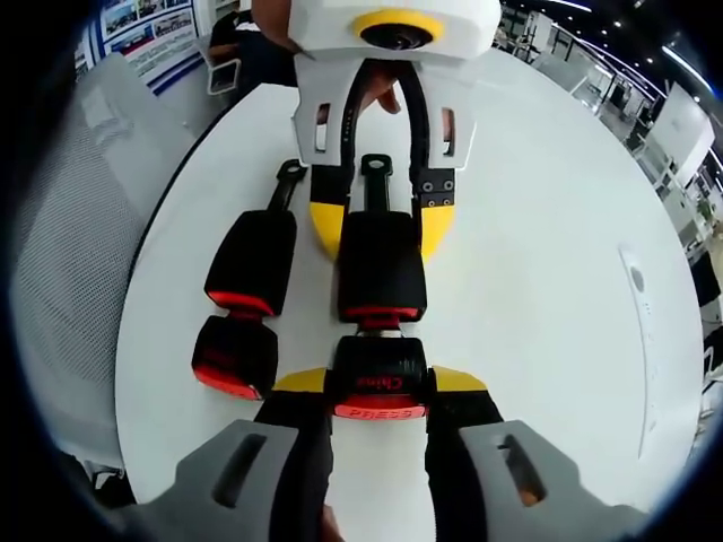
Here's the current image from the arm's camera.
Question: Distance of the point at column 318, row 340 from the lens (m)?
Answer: Close to 0.148 m.

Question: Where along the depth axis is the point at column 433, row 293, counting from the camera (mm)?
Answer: Looks like 166 mm.

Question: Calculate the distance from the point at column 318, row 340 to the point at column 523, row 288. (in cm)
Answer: Looks like 16.6 cm.

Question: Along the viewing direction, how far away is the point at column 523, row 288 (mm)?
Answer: The point at column 523, row 288 sits about 170 mm away.

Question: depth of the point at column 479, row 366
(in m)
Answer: Maybe 0.143 m.

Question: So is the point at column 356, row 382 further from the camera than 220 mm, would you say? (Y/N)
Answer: N

